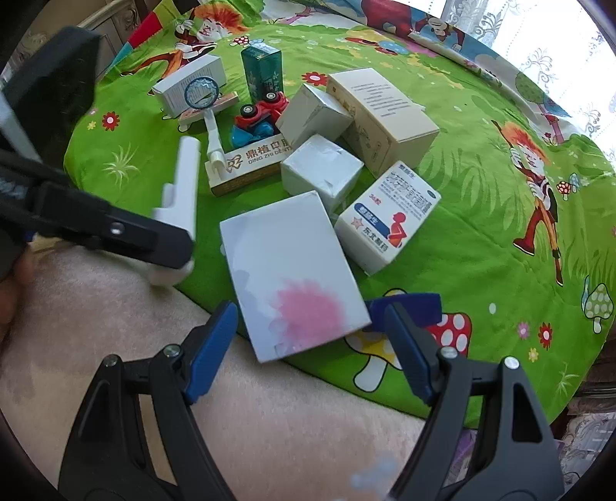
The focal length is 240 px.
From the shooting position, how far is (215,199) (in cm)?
18.2

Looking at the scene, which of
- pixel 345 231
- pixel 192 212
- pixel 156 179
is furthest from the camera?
pixel 156 179

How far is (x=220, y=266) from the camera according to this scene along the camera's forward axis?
0.542 feet

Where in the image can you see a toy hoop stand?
(202, 92)

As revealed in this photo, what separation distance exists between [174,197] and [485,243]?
0.244 m

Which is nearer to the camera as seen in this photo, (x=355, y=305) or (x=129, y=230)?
(x=129, y=230)

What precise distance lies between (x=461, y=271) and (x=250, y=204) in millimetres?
181

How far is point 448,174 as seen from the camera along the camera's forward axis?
0.198 m

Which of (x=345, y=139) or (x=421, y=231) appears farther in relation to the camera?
(x=345, y=139)

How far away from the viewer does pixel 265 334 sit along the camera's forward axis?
0.117 m

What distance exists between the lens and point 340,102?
17.6 centimetres

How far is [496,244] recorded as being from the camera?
0.579 ft

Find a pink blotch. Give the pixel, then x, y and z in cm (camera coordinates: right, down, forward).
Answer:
(311, 313), at (0.0, 3.9, 12.2)

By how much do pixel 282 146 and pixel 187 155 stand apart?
0.280 feet

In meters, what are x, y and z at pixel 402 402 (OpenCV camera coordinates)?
(0.066, 0.117, 0.133)

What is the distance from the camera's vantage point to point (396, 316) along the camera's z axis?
0.098 m

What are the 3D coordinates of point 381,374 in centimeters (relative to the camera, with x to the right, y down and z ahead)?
(4.8, 9.3, 14.1)

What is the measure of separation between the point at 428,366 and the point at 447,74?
0.431 metres

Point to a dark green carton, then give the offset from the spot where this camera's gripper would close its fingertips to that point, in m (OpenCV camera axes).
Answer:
(261, 73), offset (-0.044, -0.182, 0.037)

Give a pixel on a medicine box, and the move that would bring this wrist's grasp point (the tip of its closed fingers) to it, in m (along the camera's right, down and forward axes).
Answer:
[389,215], offset (0.046, -0.052, 0.009)

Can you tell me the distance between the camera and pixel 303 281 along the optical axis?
5.02 inches
